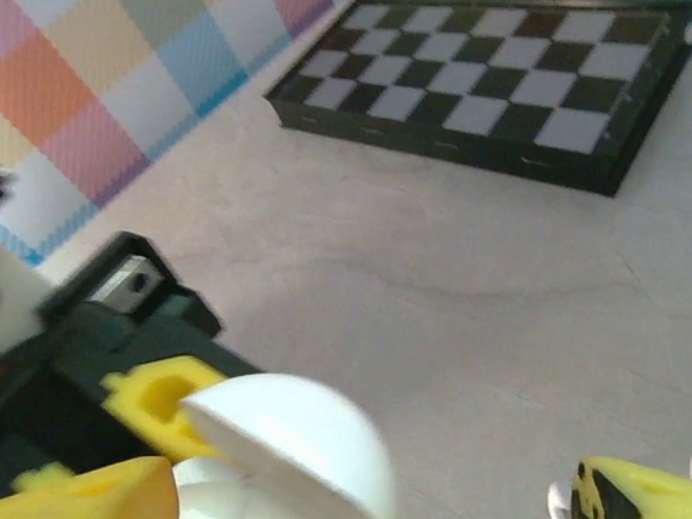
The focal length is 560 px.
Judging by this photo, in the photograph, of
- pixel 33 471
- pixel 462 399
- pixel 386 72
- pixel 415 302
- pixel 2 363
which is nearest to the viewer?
pixel 33 471

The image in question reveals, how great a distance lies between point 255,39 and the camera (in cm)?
76.2

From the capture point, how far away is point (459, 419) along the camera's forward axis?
347 millimetres

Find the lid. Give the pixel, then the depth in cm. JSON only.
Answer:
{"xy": [300, 452], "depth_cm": 8.9}

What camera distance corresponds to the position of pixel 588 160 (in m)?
0.390

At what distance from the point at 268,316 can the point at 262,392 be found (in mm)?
363

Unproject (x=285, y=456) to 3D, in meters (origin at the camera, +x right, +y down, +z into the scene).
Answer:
(-0.010, 0.032, 0.090)

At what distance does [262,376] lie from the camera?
0.104 m

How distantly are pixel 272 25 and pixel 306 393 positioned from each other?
759 millimetres

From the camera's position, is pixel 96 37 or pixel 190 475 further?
pixel 96 37

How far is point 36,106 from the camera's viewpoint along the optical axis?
619mm

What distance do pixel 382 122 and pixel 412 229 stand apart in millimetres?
107

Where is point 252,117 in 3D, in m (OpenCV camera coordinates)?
(-0.107, -0.162, 0.651)

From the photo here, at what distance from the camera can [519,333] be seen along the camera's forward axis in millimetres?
366

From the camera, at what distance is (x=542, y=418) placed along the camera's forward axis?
32.8 cm

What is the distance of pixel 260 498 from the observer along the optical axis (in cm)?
10.2

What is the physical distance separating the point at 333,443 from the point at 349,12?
622 millimetres

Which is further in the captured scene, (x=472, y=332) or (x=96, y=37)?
(x=96, y=37)
